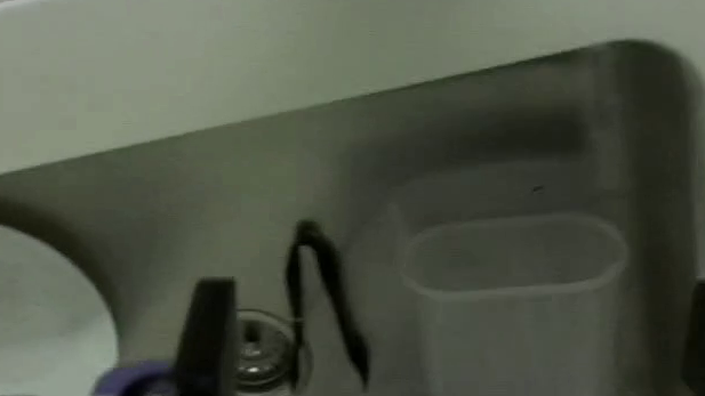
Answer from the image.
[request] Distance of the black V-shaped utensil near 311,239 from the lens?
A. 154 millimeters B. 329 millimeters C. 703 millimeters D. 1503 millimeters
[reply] C
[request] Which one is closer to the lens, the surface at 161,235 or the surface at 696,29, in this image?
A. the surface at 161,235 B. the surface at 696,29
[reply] B
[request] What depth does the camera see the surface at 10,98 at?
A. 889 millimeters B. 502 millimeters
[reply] B
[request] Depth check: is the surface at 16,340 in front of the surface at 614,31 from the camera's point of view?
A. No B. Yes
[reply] A
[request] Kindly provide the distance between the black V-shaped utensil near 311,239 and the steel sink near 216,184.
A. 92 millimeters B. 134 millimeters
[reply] A
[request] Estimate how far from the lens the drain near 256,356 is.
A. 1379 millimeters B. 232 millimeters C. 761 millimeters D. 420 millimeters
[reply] C
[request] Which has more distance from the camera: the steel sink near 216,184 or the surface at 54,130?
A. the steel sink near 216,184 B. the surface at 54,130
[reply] A
